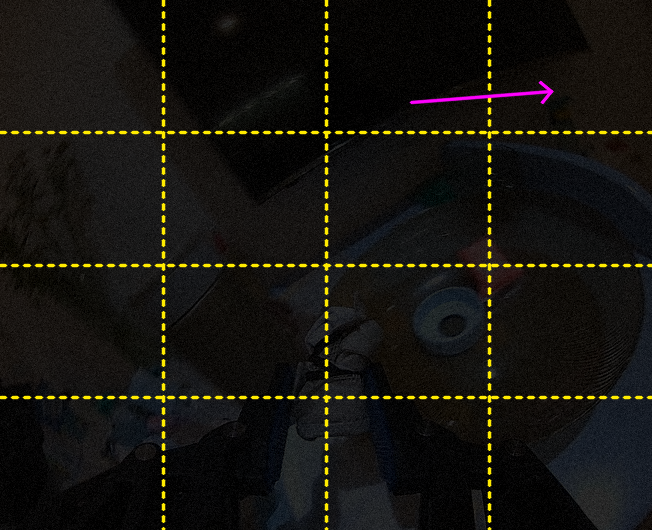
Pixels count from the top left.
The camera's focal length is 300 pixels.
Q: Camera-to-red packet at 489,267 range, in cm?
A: 26.1cm.
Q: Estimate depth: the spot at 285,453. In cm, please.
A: 16.9cm.
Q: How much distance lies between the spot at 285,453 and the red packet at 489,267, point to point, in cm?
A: 24.2cm.
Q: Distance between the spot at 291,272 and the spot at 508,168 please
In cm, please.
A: 42.6cm.
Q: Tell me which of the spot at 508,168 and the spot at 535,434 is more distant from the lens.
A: The spot at 508,168.
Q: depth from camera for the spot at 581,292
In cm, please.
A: 19.7cm.
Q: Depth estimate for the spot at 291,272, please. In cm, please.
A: 58.3cm.
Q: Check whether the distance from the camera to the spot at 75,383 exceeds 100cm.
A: No.
